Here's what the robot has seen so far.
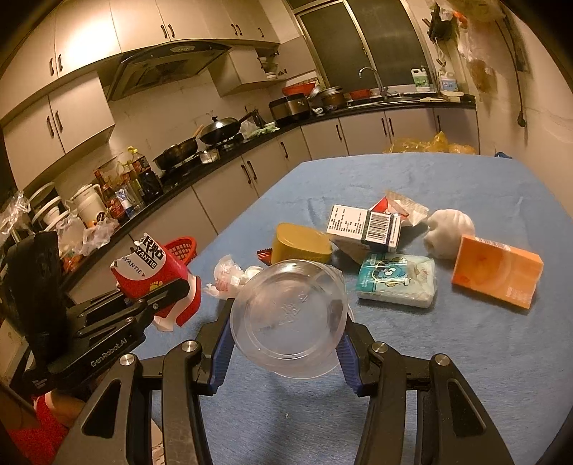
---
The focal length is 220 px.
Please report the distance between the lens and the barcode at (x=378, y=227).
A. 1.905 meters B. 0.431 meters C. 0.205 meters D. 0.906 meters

C. 0.205 meters

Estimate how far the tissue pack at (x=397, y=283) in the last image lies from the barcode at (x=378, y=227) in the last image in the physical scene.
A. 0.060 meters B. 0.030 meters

A. 0.060 meters

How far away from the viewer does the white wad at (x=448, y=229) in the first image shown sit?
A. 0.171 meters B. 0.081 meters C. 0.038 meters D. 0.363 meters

A. 0.171 meters

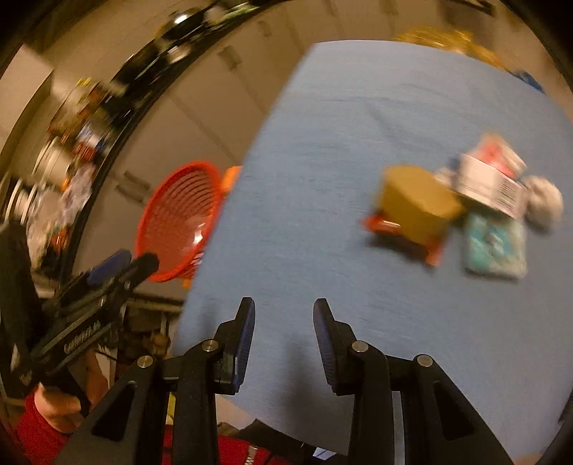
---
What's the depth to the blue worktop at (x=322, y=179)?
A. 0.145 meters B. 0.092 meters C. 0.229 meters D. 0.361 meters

C. 0.229 meters

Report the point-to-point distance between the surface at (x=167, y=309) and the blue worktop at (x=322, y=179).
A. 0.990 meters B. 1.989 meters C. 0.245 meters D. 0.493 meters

A. 0.990 meters

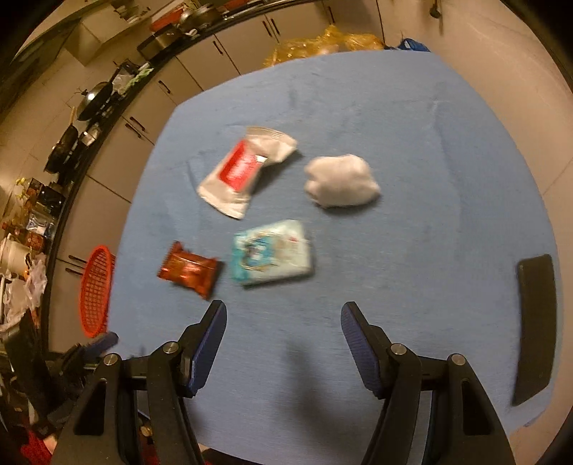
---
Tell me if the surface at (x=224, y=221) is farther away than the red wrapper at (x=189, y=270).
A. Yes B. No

A. Yes

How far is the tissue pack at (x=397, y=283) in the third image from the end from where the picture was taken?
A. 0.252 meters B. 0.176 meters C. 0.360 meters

B. 0.176 meters

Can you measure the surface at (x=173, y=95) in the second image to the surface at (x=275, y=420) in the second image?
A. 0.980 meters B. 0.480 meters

A. 0.980 meters

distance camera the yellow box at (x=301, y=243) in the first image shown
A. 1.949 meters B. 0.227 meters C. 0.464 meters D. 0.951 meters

B. 0.227 meters

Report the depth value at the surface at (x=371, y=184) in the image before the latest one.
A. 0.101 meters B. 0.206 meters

B. 0.206 meters

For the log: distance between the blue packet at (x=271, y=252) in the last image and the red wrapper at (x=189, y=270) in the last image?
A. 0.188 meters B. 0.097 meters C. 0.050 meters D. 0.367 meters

B. 0.097 meters

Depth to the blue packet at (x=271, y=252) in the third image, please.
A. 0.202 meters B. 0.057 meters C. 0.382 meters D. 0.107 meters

A. 0.202 meters

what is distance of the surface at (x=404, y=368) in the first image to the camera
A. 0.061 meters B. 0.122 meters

A. 0.061 meters

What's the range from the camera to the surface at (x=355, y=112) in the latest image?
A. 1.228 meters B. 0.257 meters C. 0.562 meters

B. 0.257 meters

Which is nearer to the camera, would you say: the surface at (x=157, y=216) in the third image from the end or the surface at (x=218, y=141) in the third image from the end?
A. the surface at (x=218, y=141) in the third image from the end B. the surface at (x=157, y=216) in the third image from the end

B. the surface at (x=157, y=216) in the third image from the end

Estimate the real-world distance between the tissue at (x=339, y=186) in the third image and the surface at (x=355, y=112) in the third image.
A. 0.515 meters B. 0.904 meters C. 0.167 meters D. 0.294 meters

C. 0.167 meters

